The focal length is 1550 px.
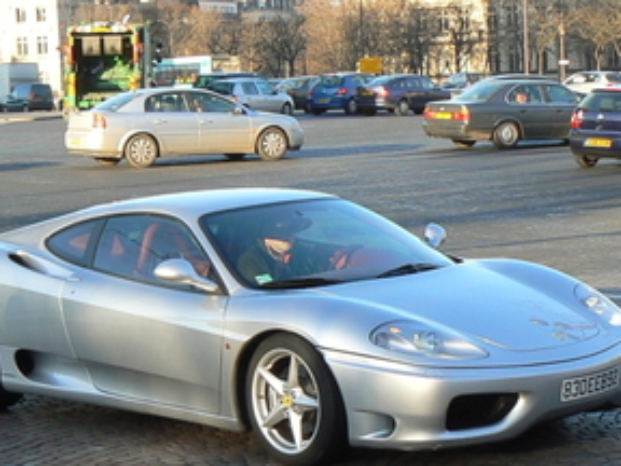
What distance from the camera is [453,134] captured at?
110 ft

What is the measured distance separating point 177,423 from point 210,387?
87cm

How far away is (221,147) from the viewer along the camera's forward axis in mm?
31460

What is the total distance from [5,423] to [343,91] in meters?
51.6

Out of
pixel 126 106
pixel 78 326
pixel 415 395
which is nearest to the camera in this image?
pixel 415 395

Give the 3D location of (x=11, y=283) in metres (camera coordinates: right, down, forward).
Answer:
(-1.63, 0.28, 8.48)

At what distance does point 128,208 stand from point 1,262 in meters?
0.83

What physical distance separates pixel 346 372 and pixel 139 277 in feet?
4.96

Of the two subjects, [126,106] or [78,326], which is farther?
[126,106]

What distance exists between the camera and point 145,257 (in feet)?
26.6

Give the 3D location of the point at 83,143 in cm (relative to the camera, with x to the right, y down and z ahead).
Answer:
(-447, -176, 3064)

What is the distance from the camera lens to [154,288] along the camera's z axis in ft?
26.0

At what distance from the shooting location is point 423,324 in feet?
23.4

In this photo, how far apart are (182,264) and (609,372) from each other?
7.00 ft

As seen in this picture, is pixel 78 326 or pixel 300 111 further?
pixel 300 111

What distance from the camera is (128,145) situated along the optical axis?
101ft

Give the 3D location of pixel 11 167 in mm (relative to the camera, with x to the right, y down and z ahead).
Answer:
(-6164, -1355, 32154)

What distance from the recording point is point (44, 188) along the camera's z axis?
2566 cm

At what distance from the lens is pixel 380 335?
278 inches

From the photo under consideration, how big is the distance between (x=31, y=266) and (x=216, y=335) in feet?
4.94

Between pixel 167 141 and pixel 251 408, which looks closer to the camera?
pixel 251 408

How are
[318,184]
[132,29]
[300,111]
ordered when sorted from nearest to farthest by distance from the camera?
[318,184] < [132,29] < [300,111]

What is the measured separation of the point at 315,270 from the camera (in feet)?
25.8
